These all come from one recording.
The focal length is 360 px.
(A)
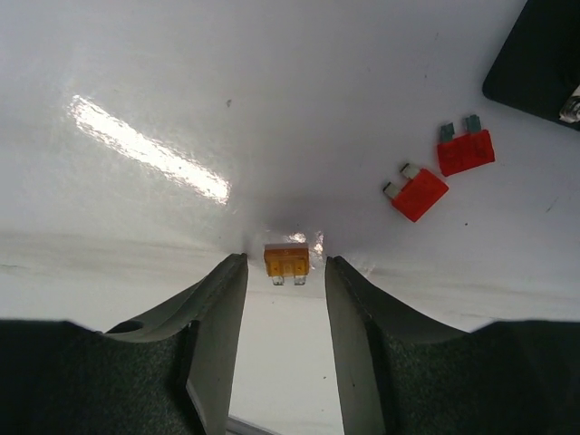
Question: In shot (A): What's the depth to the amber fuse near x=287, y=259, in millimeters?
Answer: Roughly 152 millimetres

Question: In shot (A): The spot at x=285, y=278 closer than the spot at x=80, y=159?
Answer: No

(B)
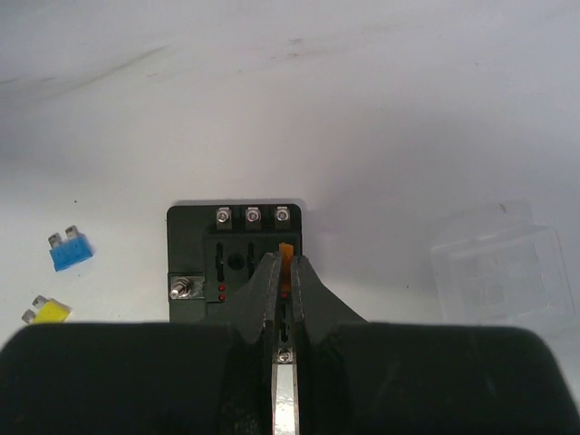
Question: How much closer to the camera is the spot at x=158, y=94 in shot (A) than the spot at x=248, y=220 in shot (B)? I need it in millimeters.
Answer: 58 millimetres

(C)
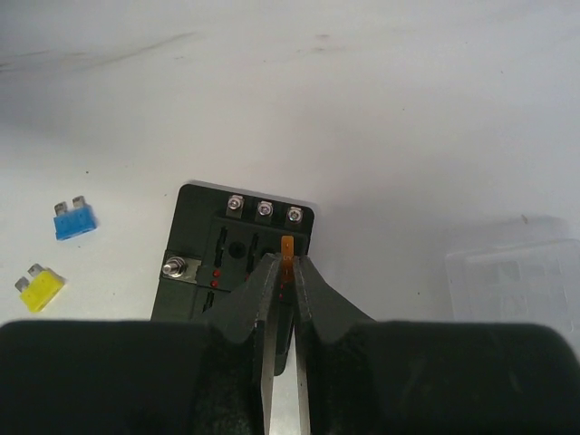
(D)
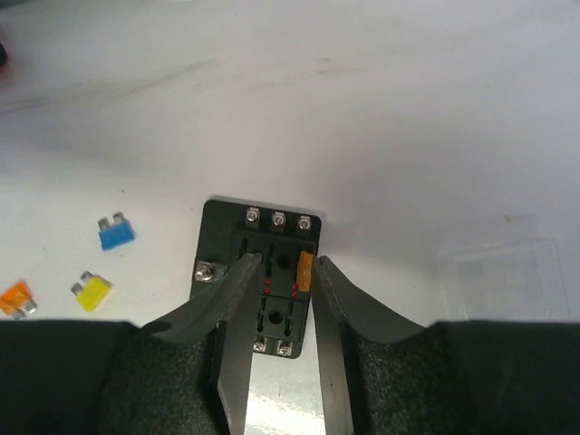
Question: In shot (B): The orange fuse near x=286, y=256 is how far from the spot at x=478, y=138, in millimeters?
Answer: Roughly 131 millimetres

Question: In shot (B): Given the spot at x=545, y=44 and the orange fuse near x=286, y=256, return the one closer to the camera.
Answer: The orange fuse near x=286, y=256

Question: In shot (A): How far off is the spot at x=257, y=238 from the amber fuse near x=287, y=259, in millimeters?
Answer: Roughly 16 millimetres

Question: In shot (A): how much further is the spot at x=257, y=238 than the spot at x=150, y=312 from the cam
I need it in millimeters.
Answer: Roughly 67 millimetres

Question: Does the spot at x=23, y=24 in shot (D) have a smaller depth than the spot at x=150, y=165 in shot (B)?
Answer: No

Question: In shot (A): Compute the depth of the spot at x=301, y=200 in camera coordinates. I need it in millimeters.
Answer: Roughly 143 millimetres

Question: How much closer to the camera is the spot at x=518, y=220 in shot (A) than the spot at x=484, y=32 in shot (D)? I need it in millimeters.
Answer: 66 millimetres

